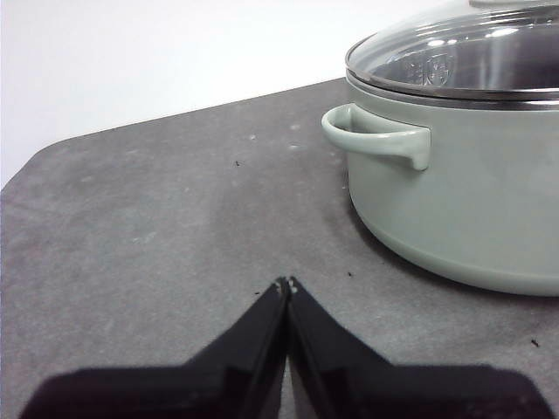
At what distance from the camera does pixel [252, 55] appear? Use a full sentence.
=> The distance from the camera to pixel [252, 55] is 0.724 m.
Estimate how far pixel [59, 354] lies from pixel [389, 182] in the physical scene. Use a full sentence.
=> The direct distance between pixel [389, 182] and pixel [59, 354] works out to 0.260 m.
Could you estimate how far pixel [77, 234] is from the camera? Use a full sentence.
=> Looking through the camera, pixel [77, 234] is about 0.429 m away.
